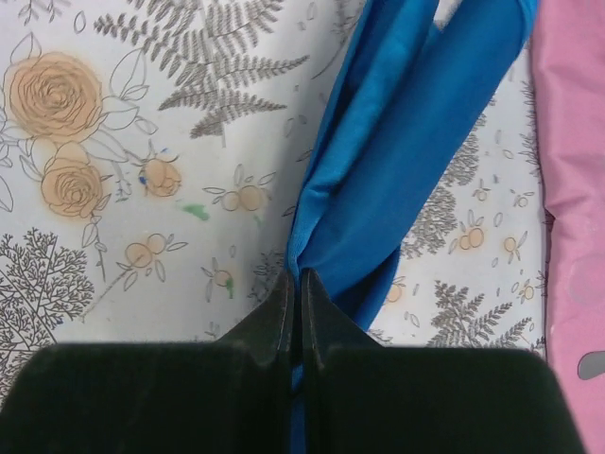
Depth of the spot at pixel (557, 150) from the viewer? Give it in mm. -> 212
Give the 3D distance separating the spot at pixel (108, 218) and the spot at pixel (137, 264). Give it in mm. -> 26
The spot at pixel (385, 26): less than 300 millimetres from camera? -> yes
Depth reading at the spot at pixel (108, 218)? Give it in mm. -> 175
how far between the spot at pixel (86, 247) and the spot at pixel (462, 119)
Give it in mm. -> 183
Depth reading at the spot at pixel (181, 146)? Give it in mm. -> 180
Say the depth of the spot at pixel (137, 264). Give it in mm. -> 180
